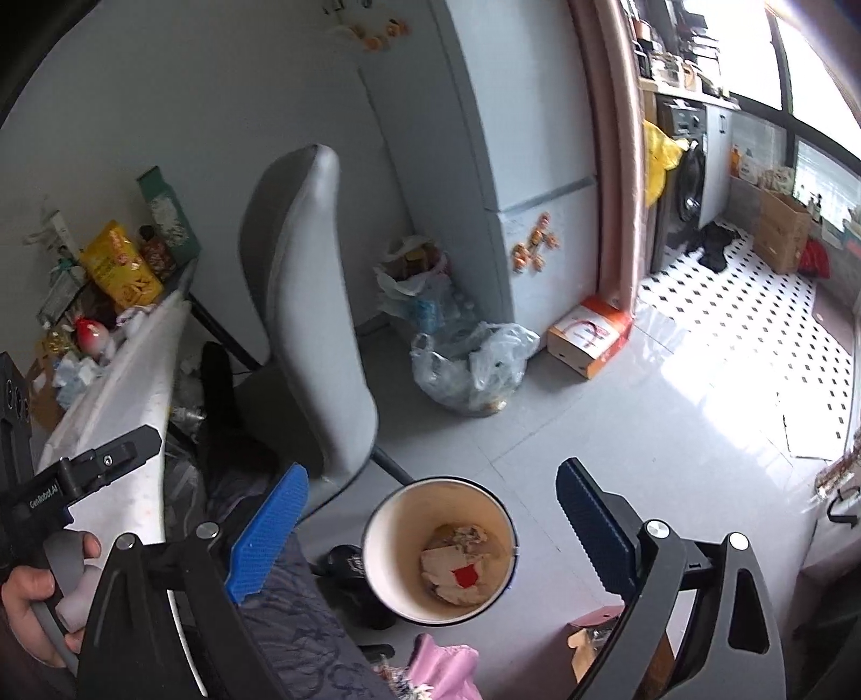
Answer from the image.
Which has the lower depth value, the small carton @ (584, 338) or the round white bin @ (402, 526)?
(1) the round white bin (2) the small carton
(1)

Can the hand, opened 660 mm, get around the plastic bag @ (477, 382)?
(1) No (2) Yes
(2)

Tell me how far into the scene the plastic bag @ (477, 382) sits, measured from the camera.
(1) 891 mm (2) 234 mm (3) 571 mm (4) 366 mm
(1)

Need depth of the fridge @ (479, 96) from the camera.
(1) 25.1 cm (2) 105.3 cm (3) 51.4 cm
(3)

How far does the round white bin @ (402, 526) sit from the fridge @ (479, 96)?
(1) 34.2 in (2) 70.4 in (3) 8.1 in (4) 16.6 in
(1)

